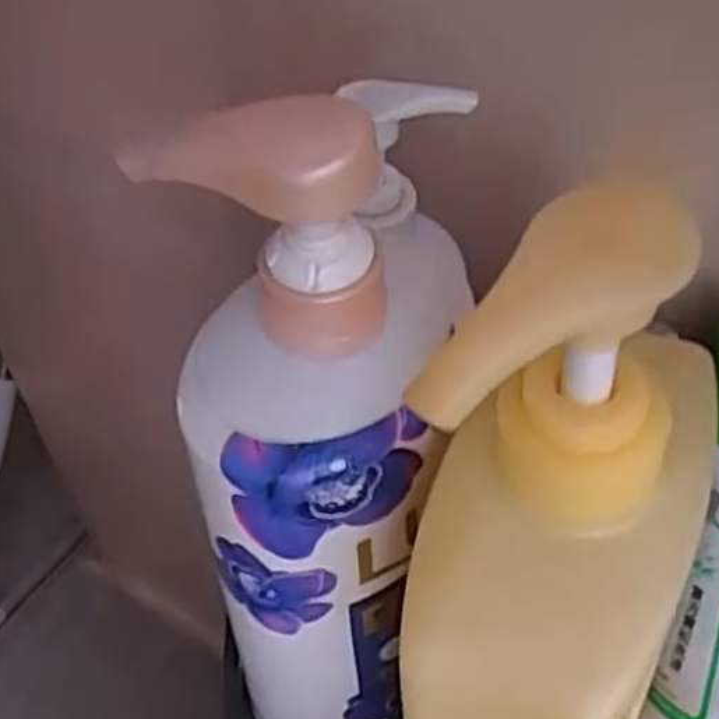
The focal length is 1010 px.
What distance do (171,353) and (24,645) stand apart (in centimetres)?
42.7

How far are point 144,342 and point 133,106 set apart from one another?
283 mm

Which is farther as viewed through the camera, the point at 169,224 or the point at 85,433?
the point at 85,433

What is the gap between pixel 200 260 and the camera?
710mm

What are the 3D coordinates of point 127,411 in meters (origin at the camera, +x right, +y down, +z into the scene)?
(-0.217, 0.049, 0.938)

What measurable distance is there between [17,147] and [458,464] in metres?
0.58

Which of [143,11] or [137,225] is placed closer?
[143,11]

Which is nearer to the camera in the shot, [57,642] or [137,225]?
[137,225]

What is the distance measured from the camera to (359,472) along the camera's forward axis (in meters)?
0.25

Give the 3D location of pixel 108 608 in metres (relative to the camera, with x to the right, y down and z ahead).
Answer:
(-0.272, 0.269, 1.081)

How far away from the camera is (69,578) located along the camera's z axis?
1092 mm

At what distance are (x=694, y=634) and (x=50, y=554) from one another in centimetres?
86.0

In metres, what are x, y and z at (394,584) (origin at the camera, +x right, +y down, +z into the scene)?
(0.010, 0.066, 0.299)

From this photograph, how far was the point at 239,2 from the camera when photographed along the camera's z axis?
0.44 m

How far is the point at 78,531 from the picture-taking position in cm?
110.5

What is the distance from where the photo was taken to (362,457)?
0.820ft

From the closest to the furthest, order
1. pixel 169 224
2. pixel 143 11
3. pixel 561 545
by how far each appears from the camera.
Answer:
pixel 561 545
pixel 143 11
pixel 169 224

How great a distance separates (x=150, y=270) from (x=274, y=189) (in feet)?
1.85

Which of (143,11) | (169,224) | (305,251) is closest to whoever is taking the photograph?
(305,251)

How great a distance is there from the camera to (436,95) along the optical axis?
12.27 inches

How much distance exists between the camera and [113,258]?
0.78m

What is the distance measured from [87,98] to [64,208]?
0.15m

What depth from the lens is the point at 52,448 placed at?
1.02 m
